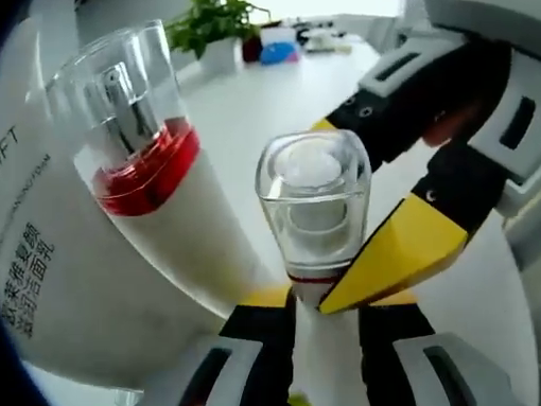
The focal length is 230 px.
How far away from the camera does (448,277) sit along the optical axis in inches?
4.80

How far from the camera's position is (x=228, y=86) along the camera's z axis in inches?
21.62

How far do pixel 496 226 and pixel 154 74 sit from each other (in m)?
0.261

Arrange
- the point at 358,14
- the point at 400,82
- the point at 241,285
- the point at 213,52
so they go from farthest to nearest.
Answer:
the point at 358,14 > the point at 213,52 > the point at 241,285 > the point at 400,82

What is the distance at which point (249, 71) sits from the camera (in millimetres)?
637

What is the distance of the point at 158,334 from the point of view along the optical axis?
14.2 centimetres

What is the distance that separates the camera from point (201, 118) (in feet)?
1.376

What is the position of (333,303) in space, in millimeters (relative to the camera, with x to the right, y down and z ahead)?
(18, 31, 62)

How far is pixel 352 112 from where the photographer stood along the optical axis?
8.0cm

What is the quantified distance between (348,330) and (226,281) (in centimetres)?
8.8

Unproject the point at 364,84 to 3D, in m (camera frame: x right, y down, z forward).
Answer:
(0.038, -0.051, 0.081)

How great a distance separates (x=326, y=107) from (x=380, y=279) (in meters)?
0.342

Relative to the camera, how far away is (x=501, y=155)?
36 mm

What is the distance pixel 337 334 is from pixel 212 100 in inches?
20.64

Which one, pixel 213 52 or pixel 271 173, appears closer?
pixel 271 173

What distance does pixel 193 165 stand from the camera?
7.0 centimetres

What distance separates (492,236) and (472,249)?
31 mm

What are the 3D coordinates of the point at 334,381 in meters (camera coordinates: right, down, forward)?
(0.031, 0.111, 0.103)

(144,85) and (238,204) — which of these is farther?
(238,204)

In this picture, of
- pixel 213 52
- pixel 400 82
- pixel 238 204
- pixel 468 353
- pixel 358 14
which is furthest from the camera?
pixel 358 14

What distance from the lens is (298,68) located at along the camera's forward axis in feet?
1.827

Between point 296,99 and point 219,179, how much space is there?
0.230 metres

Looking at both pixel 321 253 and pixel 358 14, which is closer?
pixel 321 253
